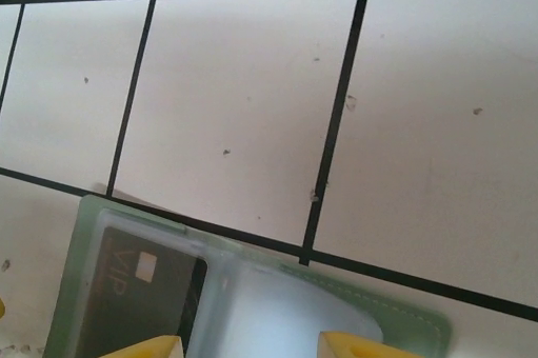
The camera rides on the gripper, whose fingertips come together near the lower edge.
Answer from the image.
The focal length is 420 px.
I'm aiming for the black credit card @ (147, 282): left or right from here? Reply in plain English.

Left.

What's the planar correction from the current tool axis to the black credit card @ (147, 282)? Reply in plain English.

It's 4.0 cm to the left and 3.3 cm down.

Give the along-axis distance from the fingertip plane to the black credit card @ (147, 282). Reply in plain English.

The black credit card @ (147, 282): 7.0 cm.

